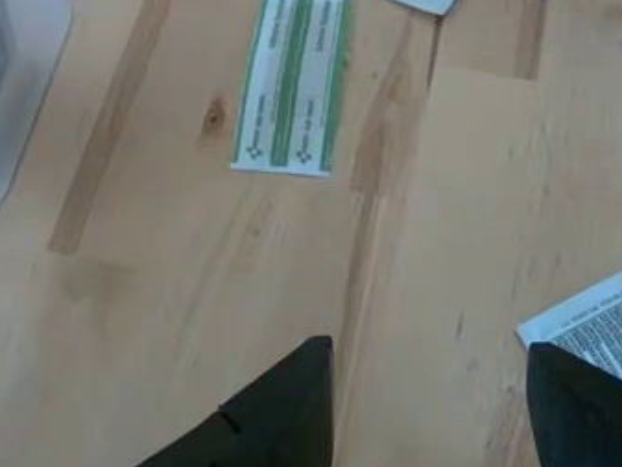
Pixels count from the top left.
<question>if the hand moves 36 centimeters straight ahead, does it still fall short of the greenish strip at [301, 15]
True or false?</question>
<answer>False</answer>
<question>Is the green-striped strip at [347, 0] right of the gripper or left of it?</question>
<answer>Left</answer>
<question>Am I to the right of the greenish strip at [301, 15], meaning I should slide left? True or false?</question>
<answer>True</answer>
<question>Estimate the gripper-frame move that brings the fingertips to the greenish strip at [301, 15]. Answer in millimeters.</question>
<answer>Left 46 millimeters, up 67 millimeters, forward 182 millimeters</answer>
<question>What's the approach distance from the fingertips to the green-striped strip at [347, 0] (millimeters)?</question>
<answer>About 187 millimeters</answer>
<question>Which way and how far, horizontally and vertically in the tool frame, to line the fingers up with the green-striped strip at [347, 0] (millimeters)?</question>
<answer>Left 27 millimeters, up 74 millimeters</answer>
